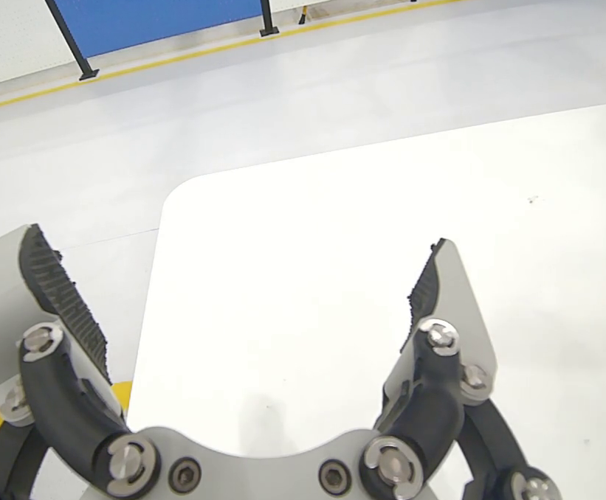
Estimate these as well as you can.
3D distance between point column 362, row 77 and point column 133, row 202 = 4.6 ft
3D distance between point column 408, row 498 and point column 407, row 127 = 5.7 ft
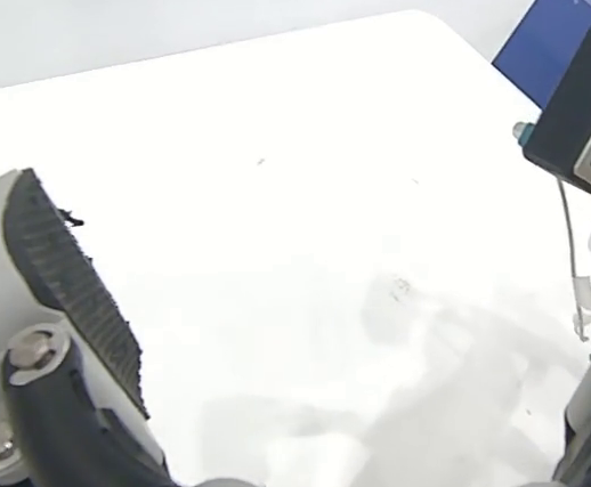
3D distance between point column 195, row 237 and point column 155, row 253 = 0.1 ft
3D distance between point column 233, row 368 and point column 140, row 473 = 1.0 ft
